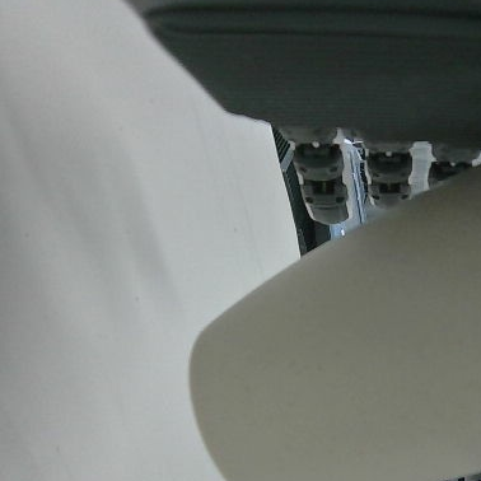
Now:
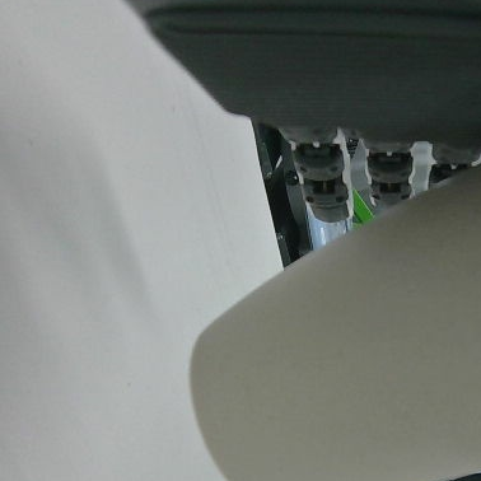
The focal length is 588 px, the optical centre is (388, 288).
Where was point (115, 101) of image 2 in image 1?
[191, 241]
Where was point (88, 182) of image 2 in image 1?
[173, 320]
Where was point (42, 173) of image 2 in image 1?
[142, 324]
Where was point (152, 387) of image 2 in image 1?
out of view
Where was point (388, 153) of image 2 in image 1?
on the gripper
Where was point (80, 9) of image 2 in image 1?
[166, 170]
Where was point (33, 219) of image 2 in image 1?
[136, 367]
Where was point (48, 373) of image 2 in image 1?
out of view
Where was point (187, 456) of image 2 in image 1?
out of view
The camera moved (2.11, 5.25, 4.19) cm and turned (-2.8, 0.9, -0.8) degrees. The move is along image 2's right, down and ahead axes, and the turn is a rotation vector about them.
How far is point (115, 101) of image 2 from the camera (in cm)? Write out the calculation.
In image 1: (191, 241)
Lens distortion: small
With the camera's turn undone = (191, 241) rotated by (2.8, -0.9, 0.8) degrees = (180, 209)
Disparity in y = 209 - 101 = 108 px
Pixels from centre = 209 - 288 = -79 px
Depth = (focal length * move down - pixels from centre * move ahead) / disparity = (588 * 5.25 - (-79) * 4.19) / 108 = (3087 - (-331.01)) / 108 = 3418.01 / 108 = 31.6 cm
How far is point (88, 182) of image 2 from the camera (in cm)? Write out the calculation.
In image 1: (173, 320)
Lens distortion: small
With the camera's turn undone = (173, 320) rotated by (2.8, -0.9, 0.8) degrees = (163, 288)
Disparity in y = 288 - 182 = 106 px
Pixels from centre = 288 - 288 = 0 px
Depth = (focal length * move down - pixels from centre * move ahead) / disparity = (588 * 5.25 - 0 * 4.19) / 106 = (3087 - 0) / 106 = 3087 / 106 = 29.1 cm
